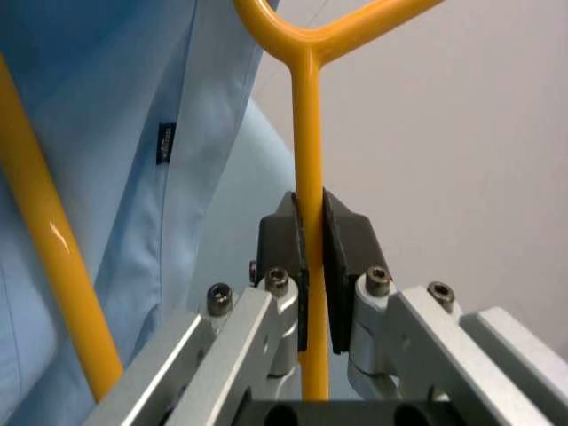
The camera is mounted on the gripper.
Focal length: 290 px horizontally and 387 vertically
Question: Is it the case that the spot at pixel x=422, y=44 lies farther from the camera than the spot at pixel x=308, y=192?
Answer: Yes

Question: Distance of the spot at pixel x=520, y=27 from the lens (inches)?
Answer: 20.8 in

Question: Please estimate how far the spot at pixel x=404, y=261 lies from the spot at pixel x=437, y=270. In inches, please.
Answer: 2.5 in

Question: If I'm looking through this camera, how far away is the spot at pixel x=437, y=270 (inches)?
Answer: 22.6 in

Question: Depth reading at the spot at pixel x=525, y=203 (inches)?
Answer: 21.5 in

